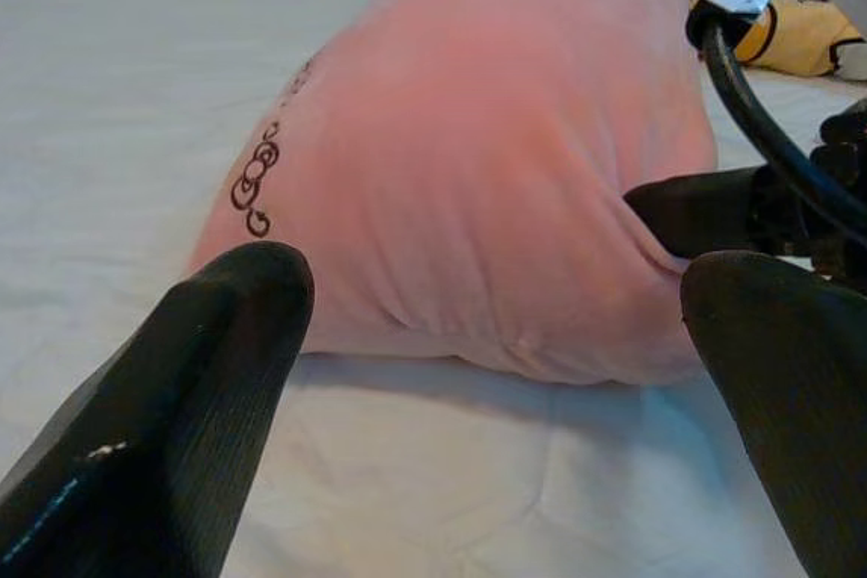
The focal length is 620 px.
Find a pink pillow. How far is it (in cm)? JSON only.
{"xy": [451, 158], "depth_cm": 24.4}
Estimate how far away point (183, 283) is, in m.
0.08
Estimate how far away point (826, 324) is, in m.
0.07
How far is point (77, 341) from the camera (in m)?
0.29
